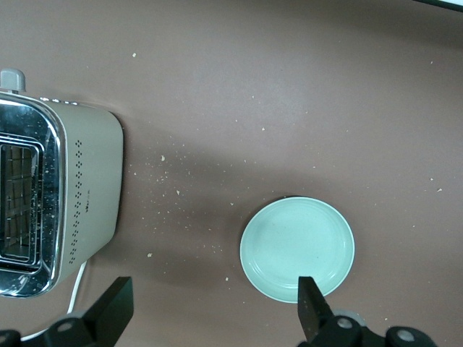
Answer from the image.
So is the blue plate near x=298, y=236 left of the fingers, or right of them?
Right!
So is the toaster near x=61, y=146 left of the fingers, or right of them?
Left!
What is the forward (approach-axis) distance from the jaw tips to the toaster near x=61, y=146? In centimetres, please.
Roughly 15.9 centimetres ahead of the tips.
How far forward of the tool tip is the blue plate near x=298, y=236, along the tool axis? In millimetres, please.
335 millimetres or so.
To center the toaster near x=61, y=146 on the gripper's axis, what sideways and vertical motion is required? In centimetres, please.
Move the gripper 18.5 centimetres left and 8.3 centimetres up.
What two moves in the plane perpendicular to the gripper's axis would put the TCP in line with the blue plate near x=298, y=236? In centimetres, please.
Move 12.6 centimetres right and 7.6 centimetres down.
